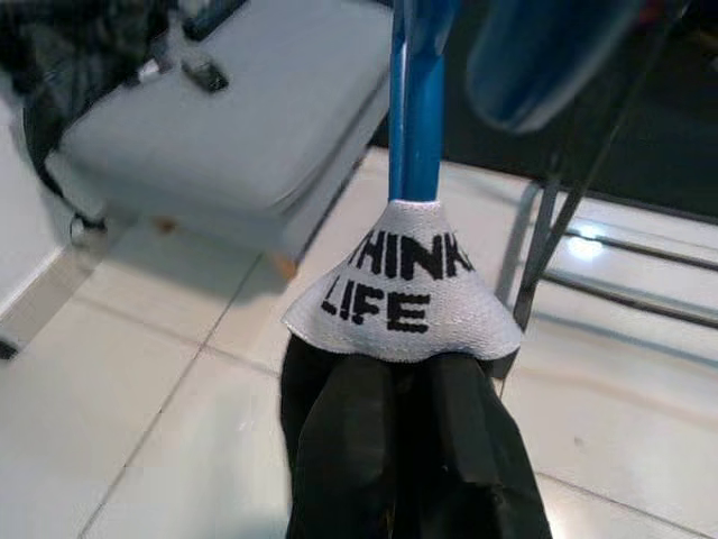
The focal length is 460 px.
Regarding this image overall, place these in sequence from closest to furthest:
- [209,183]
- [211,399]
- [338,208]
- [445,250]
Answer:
[445,250]
[209,183]
[211,399]
[338,208]

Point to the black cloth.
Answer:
[404,450]

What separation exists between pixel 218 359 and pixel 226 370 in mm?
26

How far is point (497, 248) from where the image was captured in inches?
34.73

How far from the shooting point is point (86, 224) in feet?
2.697

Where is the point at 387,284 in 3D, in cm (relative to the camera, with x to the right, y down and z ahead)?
(0.4, 0.3, 8.3)

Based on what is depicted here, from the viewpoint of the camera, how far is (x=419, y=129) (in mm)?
88

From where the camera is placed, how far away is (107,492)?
708mm

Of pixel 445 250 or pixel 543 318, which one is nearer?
pixel 445 250

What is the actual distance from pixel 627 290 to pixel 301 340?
867mm

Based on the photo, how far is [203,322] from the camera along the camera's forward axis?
2.789 feet

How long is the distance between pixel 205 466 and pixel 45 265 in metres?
0.485

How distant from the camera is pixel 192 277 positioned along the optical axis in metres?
0.906

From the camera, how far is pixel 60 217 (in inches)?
33.21

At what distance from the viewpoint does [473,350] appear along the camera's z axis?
0.085 meters

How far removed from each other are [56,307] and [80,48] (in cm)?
48.4

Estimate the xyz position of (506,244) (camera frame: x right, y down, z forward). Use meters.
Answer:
(0.278, -0.049, 0.887)

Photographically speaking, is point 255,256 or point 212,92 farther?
point 255,256
